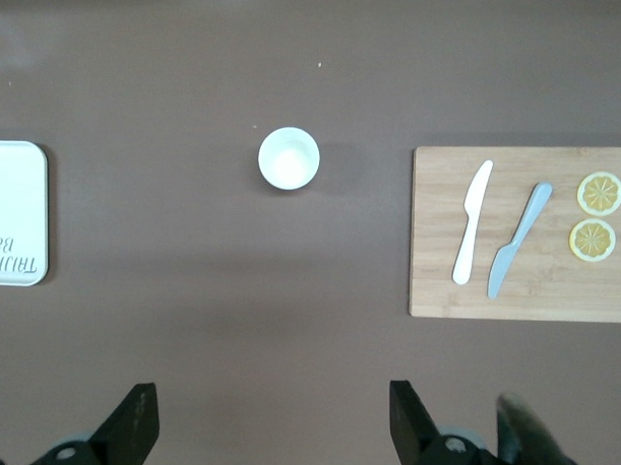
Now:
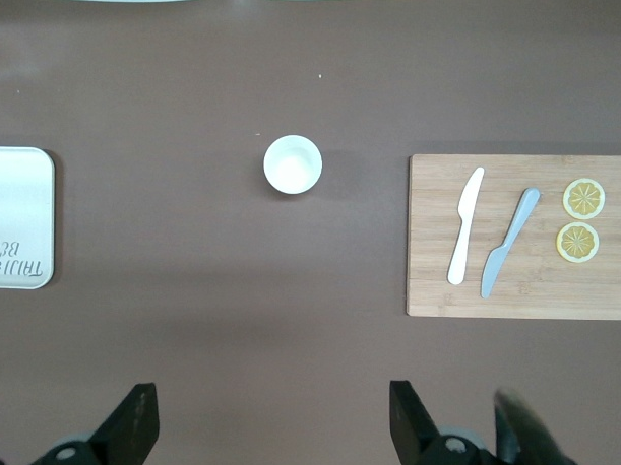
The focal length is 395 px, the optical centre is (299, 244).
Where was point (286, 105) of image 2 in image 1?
[283, 95]
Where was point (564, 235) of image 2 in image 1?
[578, 232]
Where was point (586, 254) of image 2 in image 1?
[602, 253]
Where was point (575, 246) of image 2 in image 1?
[590, 244]
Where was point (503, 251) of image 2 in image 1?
[512, 249]
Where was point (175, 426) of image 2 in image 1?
[171, 426]
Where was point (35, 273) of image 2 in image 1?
[29, 270]
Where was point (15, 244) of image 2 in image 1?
[9, 240]
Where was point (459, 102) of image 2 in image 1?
[467, 90]
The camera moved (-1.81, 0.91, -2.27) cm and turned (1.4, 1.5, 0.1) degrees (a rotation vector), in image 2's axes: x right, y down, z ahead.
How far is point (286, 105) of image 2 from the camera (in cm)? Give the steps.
In image 1: (283, 95)
Lens distortion: small
Without the rotation = (283, 95) rotated by (-1.4, -1.5, -0.1) degrees = (273, 106)
Disparity in x = 273 − 286 = -13 px
Pixels from centre = 273 − 299 = -26 px
Depth = (focal length × move right − pixels from centre × move ahead) / disparity = (395 × (-1.81) − (-26) × (-2.27)) / (-13) = (-714.95 − 59.02) / (-13) = -773.97 / (-13) = 59.5 cm
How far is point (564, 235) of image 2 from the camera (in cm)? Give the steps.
In image 1: (578, 232)
Lens distortion: small
Without the rotation = (578, 232) rotated by (-1.4, -1.5, -0.1) degrees = (563, 241)
Disparity in y = 241 − 235 = 6 px, too small to triangulate
Depth ≈ 56.5 cm
